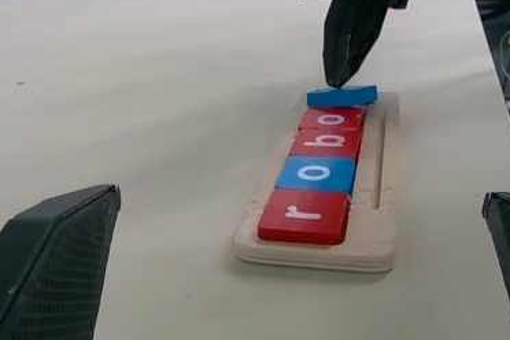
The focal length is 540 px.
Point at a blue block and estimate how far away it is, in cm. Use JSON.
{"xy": [305, 173], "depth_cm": 23.8}
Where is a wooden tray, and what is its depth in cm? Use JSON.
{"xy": [368, 251], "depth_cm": 19.0}
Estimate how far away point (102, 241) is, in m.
0.093
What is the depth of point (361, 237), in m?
0.199
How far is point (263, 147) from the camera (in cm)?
29.0
